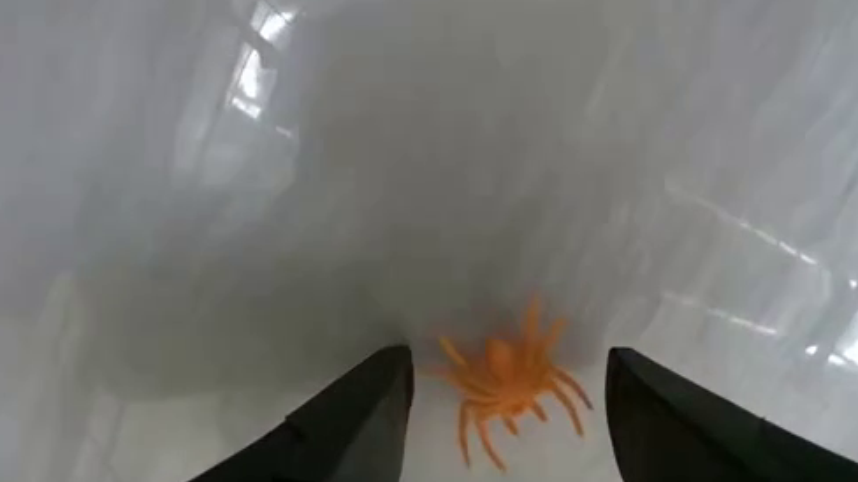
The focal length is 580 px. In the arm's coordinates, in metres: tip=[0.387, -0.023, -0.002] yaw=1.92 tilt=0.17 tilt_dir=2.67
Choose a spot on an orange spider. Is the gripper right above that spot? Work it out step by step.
Orange spider: pixel (500, 382)
Going straight down, the gripper lands at: (520, 380)
Error right in the image ≈ -0.003 m
Error up in the image ≈ 0.000 m
Image right, in the arm's axes = (cos(yaw), sin(yaw)) = (cos(1.92), sin(1.92)) = (-0.342, 0.940)
Image up, in the arm's axes = (-sin(yaw), cos(yaw)) = (-0.940, -0.342)
Move = error right · image right + error up · image up = -0.003 · (-0.342, 0.940) + 0.000 · (-0.940, -0.342) = (0.001, -0.003) m
New position = tip + move = (0.387, -0.023) + (0.001, -0.003) = (0.388, -0.026) m
Length of the move = √(0.001² + (-0.003)²) = 0.003 m
Lined up (within 0.02 m)? 0.003 < 0.02, so yes
